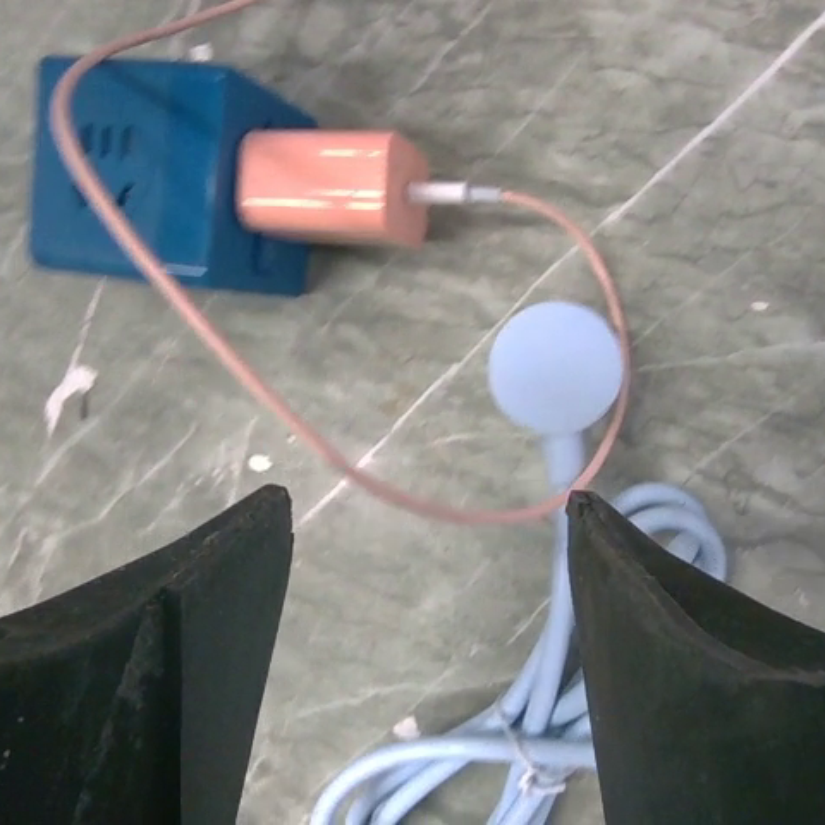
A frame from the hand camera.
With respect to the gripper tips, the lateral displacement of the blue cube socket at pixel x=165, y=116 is 7 cm left.
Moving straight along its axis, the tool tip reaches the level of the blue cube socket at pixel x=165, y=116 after 10 cm.
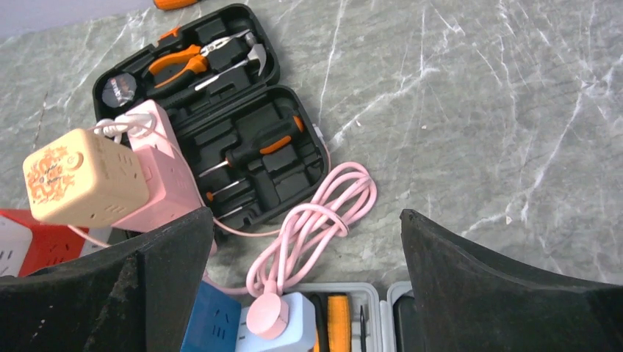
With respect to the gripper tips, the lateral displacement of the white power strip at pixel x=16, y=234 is 25 cm left.
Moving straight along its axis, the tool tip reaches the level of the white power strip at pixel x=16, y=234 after 5 cm.
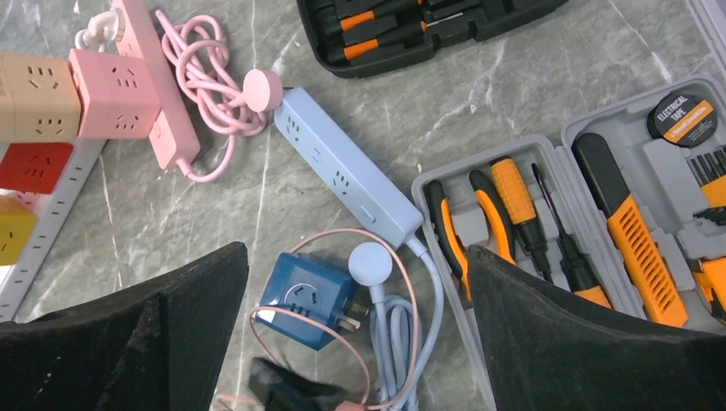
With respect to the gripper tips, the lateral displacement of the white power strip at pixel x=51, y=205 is 34 cm left.
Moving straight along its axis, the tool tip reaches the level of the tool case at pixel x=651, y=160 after 13 cm.
